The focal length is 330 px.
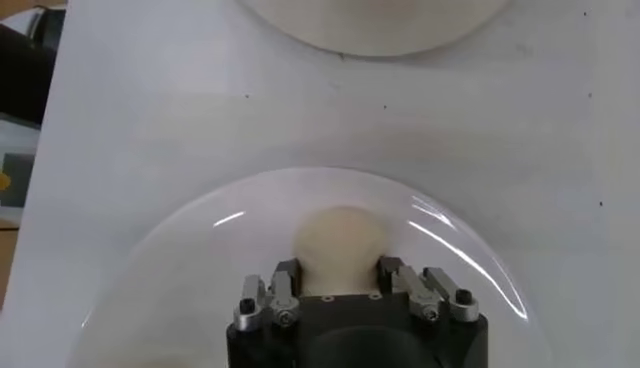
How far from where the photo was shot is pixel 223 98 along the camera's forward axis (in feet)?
0.854

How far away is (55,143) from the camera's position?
9.68 inches

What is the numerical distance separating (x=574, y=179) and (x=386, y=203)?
0.529ft

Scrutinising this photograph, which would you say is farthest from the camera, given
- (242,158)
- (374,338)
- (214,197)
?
(242,158)

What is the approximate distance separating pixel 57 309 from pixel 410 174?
0.273 m

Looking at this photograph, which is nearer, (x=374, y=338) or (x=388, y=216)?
(x=374, y=338)

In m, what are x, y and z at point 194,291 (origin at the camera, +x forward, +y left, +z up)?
(0.225, 0.088, -0.069)

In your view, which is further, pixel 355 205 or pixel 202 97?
pixel 202 97

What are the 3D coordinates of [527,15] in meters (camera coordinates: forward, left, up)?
(0.288, -0.181, 0.155)

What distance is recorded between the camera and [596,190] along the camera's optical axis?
0.864 feet

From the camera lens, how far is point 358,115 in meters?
0.264

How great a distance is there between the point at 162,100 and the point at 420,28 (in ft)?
0.715

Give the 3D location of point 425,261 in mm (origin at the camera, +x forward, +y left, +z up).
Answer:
(237, -74, -51)

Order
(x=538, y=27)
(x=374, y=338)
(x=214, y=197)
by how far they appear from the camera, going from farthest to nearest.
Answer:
(x=538, y=27)
(x=214, y=197)
(x=374, y=338)

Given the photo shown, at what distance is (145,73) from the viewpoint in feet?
0.853

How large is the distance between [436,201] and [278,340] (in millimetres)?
168

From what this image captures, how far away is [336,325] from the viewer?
0.139 metres

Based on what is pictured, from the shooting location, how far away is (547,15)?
290 millimetres

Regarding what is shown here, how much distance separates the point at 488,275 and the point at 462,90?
0.149 metres

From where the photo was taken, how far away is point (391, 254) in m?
0.239

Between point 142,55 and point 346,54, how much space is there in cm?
16.5

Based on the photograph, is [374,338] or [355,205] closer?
[374,338]

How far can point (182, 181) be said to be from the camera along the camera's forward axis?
247 mm
